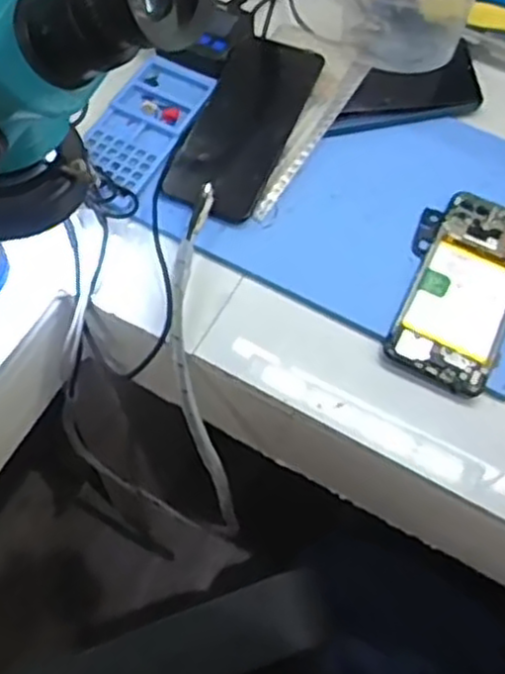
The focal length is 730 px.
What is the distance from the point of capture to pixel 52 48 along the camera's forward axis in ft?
0.936

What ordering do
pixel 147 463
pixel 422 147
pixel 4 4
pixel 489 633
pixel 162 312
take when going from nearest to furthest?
pixel 4 4, pixel 162 312, pixel 422 147, pixel 147 463, pixel 489 633

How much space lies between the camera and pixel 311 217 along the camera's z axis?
1.884 ft

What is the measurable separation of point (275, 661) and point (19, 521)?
76.0cm

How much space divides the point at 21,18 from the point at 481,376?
37.2 centimetres

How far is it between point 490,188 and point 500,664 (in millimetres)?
861

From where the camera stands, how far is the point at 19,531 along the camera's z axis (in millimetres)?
1177

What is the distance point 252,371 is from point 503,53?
0.427 m

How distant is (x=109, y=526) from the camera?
3.938 ft

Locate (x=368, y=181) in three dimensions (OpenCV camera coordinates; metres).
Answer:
(0.092, -0.123, 0.579)

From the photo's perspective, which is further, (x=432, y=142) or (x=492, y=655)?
(x=492, y=655)

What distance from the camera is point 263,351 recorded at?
939mm

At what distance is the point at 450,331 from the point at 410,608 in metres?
0.806

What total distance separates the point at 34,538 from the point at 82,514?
0.084 metres

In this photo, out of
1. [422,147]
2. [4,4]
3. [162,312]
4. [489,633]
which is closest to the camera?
[4,4]

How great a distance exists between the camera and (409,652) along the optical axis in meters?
1.212

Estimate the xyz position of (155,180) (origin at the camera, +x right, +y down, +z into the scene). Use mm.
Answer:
(-77, -124, 570)

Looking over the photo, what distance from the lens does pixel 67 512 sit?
119.8 cm

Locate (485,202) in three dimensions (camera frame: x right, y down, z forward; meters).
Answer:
(0.178, -0.103, 0.566)

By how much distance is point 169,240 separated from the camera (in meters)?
0.549

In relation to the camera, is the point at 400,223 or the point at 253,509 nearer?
the point at 400,223

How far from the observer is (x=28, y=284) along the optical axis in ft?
1.749
